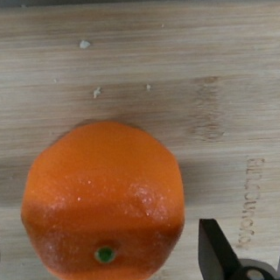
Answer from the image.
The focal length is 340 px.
<question>Say how far the tool tip is from the orange at (103, 204). Measure in cm.</question>
<answer>About 4.3 cm.</answer>
